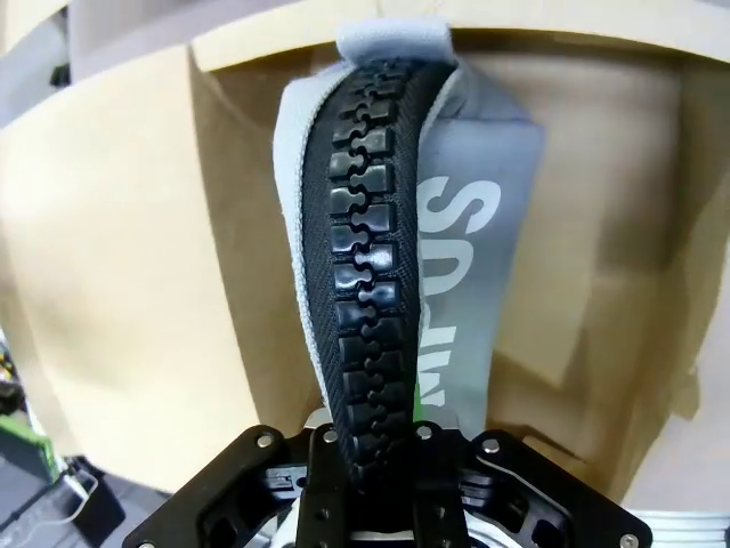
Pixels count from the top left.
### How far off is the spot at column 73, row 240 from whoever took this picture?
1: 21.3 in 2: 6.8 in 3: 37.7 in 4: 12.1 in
2

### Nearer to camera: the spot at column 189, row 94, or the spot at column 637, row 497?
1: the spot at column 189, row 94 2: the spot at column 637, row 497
1

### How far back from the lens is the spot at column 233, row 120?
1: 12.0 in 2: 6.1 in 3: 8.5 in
2

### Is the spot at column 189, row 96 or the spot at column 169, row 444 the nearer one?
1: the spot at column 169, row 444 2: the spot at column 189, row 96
2

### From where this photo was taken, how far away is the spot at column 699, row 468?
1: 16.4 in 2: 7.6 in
2

